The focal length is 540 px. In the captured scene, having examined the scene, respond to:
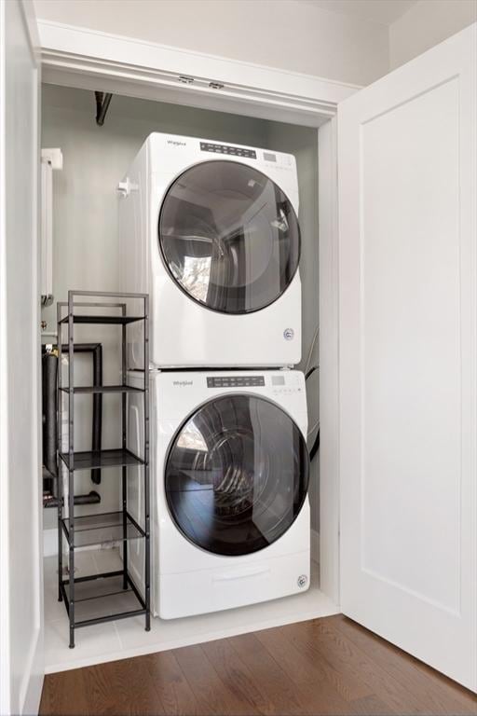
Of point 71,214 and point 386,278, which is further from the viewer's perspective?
point 71,214

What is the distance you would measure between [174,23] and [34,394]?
1445mm

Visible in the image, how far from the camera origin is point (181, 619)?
6.93 feet

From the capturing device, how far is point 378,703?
1.58 m

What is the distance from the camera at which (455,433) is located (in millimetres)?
1681

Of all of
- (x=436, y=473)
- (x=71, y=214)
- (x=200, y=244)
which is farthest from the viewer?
(x=71, y=214)

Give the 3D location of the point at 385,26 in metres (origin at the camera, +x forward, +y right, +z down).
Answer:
(2.39, 0.65, -1.46)

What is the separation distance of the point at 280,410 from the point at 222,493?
0.40 m

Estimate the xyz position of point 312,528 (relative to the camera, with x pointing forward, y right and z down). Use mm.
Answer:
(2893, 395, 908)

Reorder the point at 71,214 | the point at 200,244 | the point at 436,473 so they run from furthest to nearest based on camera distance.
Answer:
the point at 71,214 > the point at 200,244 > the point at 436,473

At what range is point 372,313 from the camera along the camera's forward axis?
2.02m

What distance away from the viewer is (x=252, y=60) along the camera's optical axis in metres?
2.11

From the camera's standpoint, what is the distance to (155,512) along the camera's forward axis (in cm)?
203

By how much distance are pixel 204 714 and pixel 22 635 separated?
23.2 inches

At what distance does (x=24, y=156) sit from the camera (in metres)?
1.43

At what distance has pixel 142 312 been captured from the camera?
7.14 feet

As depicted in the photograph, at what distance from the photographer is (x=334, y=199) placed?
2.25 m

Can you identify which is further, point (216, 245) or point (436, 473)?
point (216, 245)

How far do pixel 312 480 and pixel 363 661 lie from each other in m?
1.12

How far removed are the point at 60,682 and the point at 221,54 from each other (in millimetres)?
2252

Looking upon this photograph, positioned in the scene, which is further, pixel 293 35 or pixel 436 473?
pixel 293 35

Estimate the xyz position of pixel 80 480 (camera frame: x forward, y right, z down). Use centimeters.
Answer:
(287, -84, 65)

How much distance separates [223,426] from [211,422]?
54 millimetres
